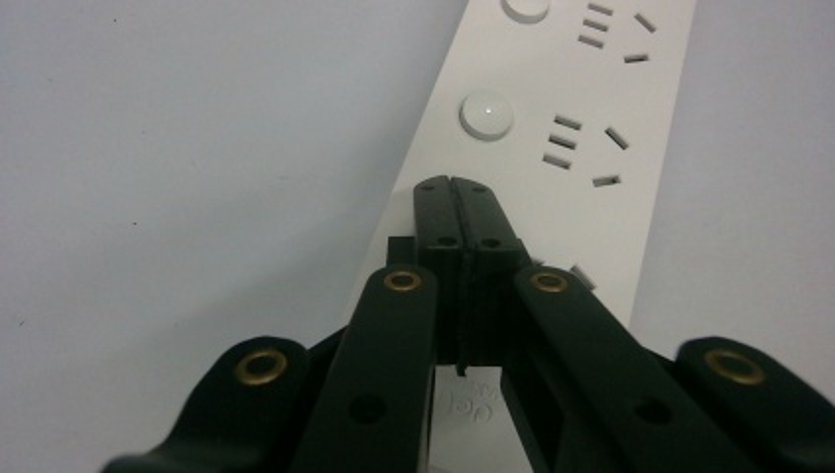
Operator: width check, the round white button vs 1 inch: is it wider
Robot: No.
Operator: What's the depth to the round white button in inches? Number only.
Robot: 4.6
